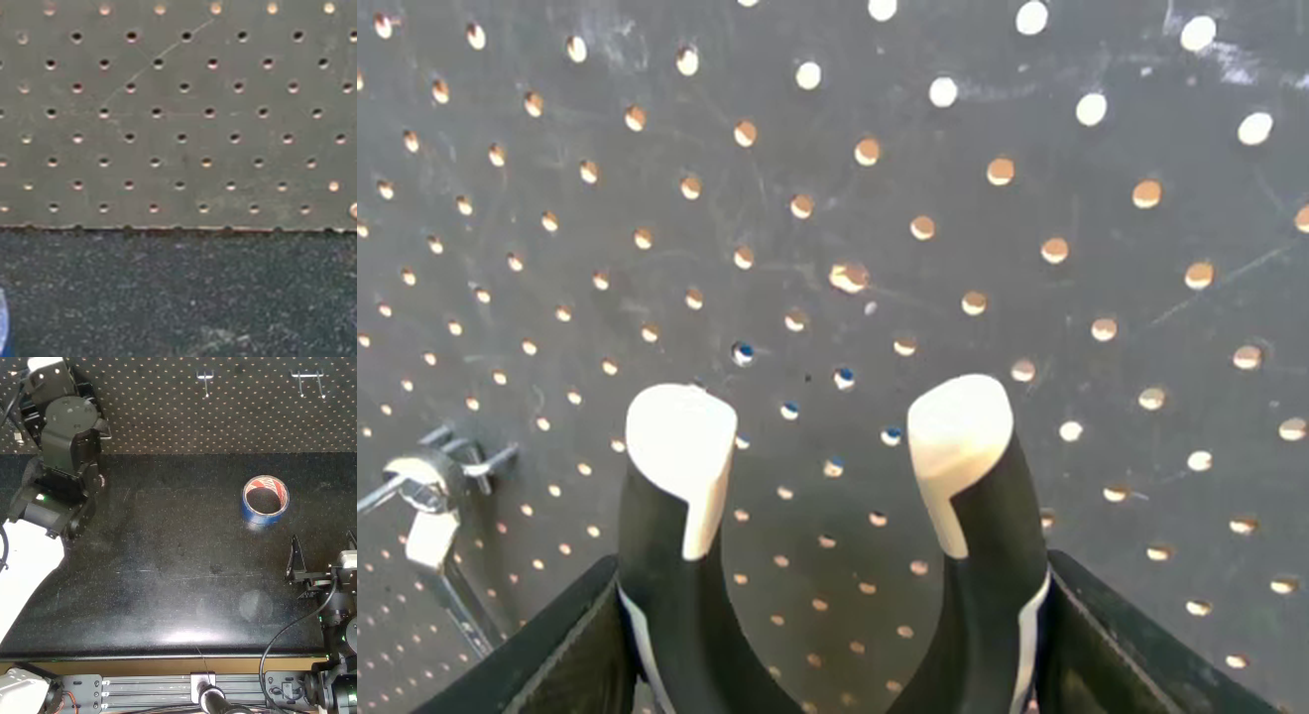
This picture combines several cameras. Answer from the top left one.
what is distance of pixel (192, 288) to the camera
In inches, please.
It's roughly 13.2 inches from the lens.
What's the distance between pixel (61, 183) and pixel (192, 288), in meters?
That's roughly 0.084 meters.
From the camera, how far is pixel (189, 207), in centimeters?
Approximately 36.6 centimeters.
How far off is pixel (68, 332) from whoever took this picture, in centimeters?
Close to 30.5 centimeters.
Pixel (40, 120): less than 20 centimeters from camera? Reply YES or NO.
NO
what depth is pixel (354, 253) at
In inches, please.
14.5 inches from the camera.
